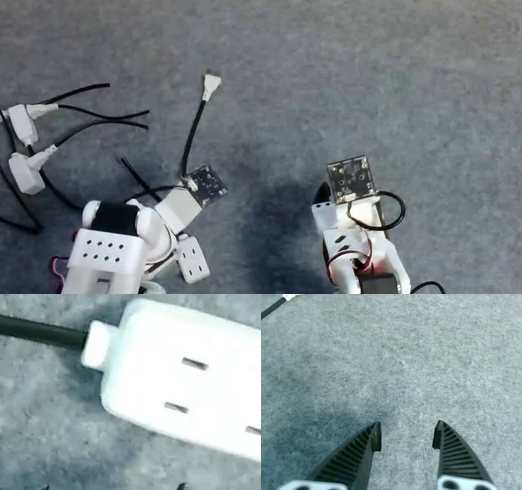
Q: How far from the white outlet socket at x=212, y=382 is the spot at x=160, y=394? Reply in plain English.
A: As the crow flies, the spot at x=160, y=394 to the white outlet socket at x=212, y=382 is 0.6 inches.
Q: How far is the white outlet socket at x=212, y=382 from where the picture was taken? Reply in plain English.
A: Relative to the camera, the white outlet socket at x=212, y=382 sits at a depth of 5.8 inches.
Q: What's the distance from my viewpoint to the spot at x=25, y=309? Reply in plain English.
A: The depth of the spot at x=25, y=309 is 6.2 inches.
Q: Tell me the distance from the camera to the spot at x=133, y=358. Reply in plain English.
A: The spot at x=133, y=358 sits 5.7 inches from the camera.
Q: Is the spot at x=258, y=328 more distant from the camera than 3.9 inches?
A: Yes
